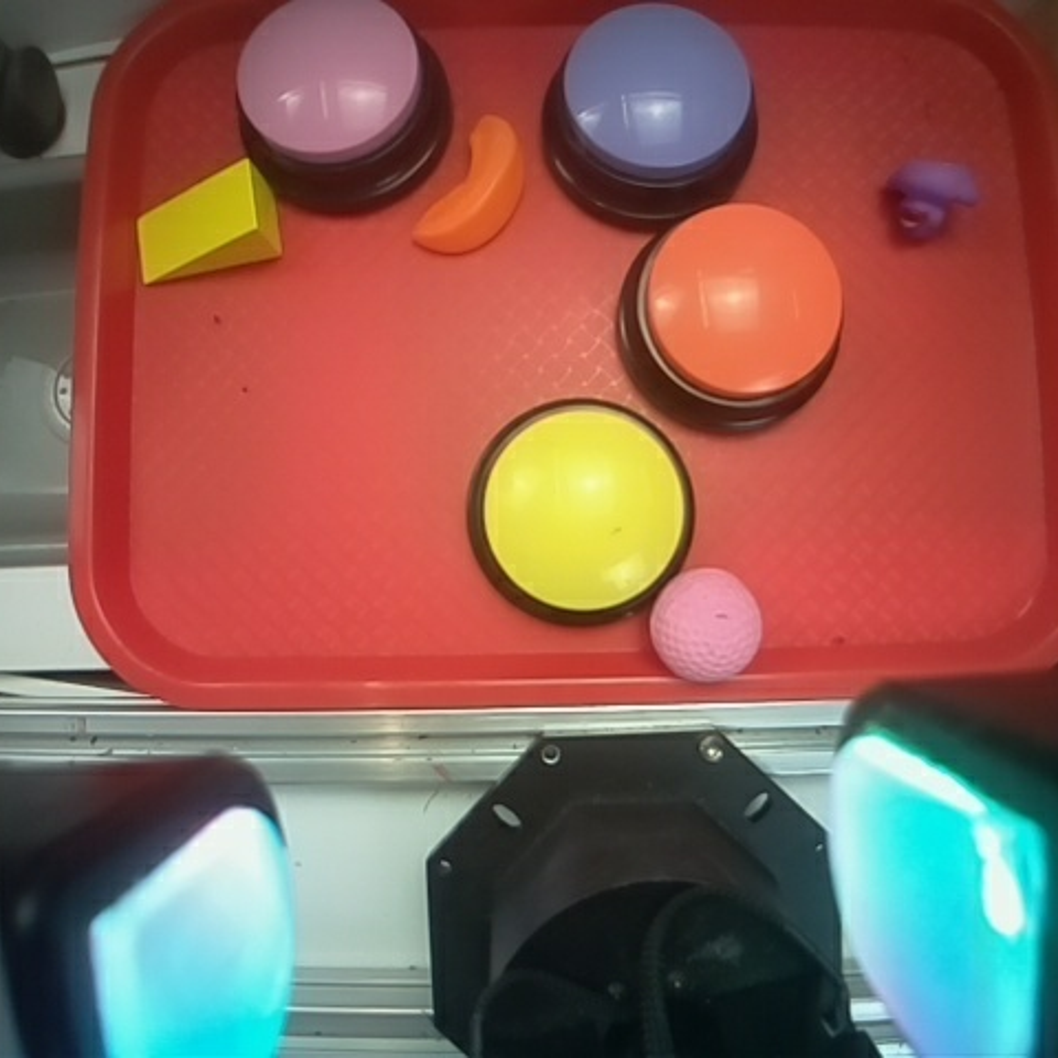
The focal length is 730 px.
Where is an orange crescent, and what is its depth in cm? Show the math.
Position in the image: (474, 190)
Edges: (444, 254), (515, 133)
Apparent size = √((515 - 444)² + (254 - 133)²) = 140 px
Physical size ≈ 5.5 cm
Depth = focal length × physical size / apparent size = 730 × 5.5 / 140 = 28.7 cm
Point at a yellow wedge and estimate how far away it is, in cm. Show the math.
Position in the image: (206, 223)
Edges: (197, 184), (215, 272)
Apparent size = √((215 - 197)² + (272 - 184)²) = 90 px
Physical size ≈ 3.4 cm
Depth = focal length × physical size / apparent size = 730 × 3.4 / 90 = 27.6 cm
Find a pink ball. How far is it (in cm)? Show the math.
Position in the image: (704, 622)
Edges: (666, 585), (747, 666)
Apparent size = √((747 - 666)² + (666 - 585)²) = 115 px
Physical size ≈ 4.2 cm
Depth = focal length × physical size / apparent size = 730 × 4.2 / 115 = 26.7 cm
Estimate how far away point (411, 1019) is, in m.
0.281
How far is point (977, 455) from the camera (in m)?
0.293
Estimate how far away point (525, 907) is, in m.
0.218
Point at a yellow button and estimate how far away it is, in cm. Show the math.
Position in the image: (583, 510)
Edges: (500, 591), (659, 432)
Apparent size = √((659 - 500)² + (591 - 432)²) = 225 px
Physical size ≈ 8.3 cm
Depth = focal length × physical size / apparent size = 730 × 8.3 / 225 = 26.9 cm
